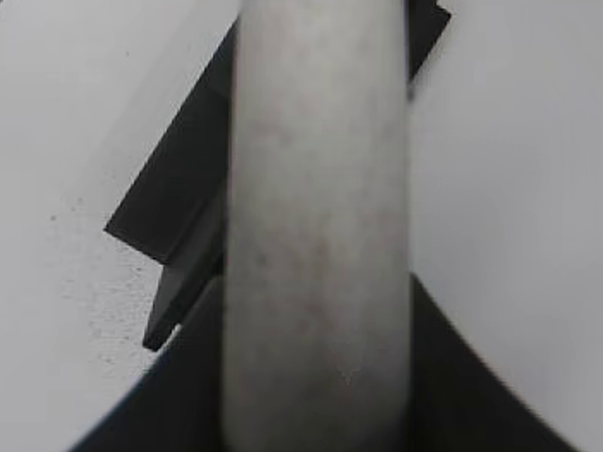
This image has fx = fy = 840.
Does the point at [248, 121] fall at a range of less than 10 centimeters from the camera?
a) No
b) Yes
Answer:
b
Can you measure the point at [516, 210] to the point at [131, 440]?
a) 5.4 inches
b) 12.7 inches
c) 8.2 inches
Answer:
b
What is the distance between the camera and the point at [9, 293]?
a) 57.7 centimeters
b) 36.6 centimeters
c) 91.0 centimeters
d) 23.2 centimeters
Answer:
b
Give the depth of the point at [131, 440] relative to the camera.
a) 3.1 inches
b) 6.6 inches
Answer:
a
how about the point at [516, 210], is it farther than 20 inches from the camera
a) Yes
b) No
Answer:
b
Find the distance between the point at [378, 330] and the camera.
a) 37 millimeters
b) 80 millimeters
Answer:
b
